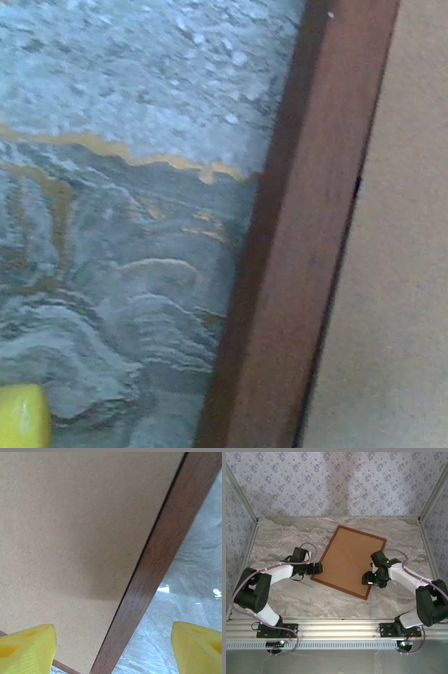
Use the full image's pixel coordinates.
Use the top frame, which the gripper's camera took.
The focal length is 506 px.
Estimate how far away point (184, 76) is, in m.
0.106
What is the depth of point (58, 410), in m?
0.098
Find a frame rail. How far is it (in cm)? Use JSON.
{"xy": [306, 249], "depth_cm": 10.4}
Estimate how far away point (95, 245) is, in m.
0.100
